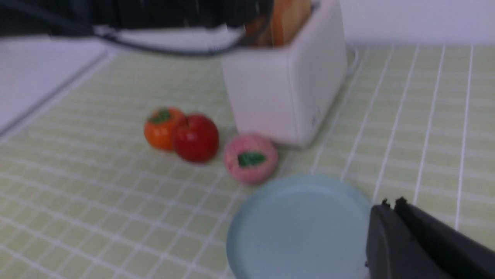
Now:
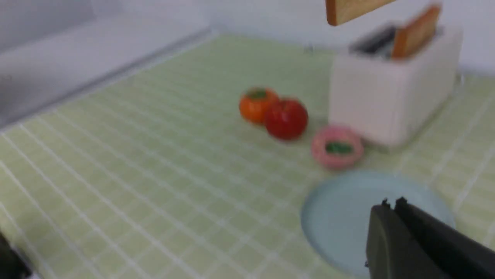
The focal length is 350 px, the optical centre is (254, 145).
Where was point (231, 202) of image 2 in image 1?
[153, 248]
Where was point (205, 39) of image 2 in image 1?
[101, 69]
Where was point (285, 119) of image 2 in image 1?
[193, 139]
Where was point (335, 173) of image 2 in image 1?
[255, 186]
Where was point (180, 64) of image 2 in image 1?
[78, 102]
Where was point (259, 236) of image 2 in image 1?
out of view
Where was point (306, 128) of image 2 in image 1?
[218, 143]
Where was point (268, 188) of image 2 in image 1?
[190, 220]
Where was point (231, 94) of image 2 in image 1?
[137, 124]
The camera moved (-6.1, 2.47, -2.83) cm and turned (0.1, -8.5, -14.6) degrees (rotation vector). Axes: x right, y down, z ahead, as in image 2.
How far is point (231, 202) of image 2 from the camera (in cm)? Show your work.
Same point in image 1: (153, 248)
Lens distortion: small
Without the rotation = (153, 248) rotated by (-0.1, 8.5, 14.6) degrees = (185, 224)
Disparity in x = 185 - 231 = -46 px
Pixels from centre = 185 - 254 = -69 px
Depth = (focal length · move right - pixels from centre · move ahead) / disparity = (350 · (-6.1) - (-69) · (-2.83)) / (-46) = (-2135 - 195.27) / (-46) = -2330.27 / (-46) = 50.7 cm
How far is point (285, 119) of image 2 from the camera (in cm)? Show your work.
Same point in image 1: (193, 139)
Lens distortion: small
Without the rotation = (193, 139) rotated by (-0.1, 8.5, 14.6) degrees = (248, 131)
Disparity in x = 248 - 285 = -37 px
Pixels from centre = 248 - 254 = -6 px
Depth = (focal length · move right - pixels from centre · move ahead) / disparity = (350 · (-6.1) - (-6) · (-2.83)) / (-37) = (-2135 - 16.98) / (-37) = -2151.98 / (-37) = 58.2 cm
